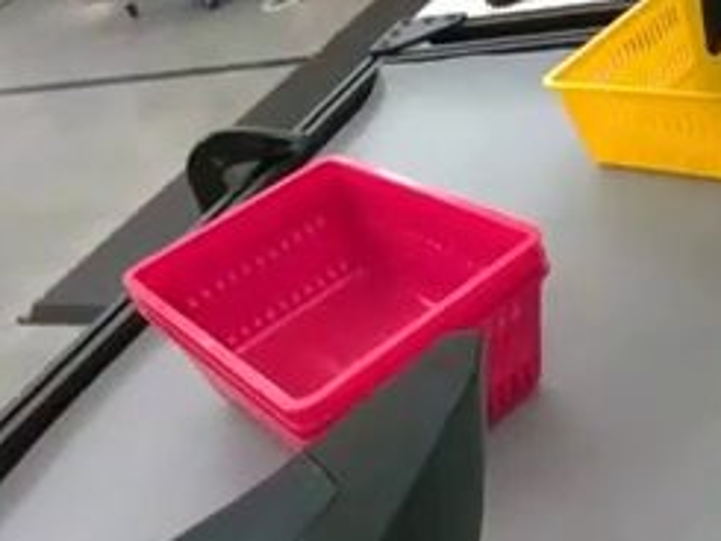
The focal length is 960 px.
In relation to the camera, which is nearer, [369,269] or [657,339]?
[657,339]

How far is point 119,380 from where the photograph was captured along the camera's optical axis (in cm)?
50.0

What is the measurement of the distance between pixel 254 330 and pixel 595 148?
0.671 ft

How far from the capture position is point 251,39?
11.953ft

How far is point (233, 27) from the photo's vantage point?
3838mm

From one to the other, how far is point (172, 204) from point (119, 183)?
0.322 metres

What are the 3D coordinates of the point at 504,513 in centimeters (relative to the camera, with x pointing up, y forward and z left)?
(-8.7, 34.4, -5.2)

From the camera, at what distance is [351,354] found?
44.0 cm

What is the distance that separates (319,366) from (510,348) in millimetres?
107

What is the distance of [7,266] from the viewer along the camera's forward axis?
279.7 cm

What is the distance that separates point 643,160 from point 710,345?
148mm

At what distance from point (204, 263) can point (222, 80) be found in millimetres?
3044

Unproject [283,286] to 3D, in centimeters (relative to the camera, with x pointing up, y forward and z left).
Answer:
(-0.7, 46.7, 3.4)

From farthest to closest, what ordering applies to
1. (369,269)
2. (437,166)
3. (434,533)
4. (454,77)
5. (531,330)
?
(454,77) → (437,166) → (369,269) → (531,330) → (434,533)

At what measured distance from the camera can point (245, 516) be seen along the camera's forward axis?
0.223 feet

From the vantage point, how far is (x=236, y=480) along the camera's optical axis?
0.410m

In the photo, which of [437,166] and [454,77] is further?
[454,77]

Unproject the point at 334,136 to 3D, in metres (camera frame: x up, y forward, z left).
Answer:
(0.092, 0.659, 0.016)

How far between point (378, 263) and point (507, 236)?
0.118 meters

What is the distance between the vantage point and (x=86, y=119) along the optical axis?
11.545 feet

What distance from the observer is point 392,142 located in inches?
24.44

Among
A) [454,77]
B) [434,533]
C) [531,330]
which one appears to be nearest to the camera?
[434,533]

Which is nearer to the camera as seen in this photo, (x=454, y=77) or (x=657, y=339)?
(x=657, y=339)
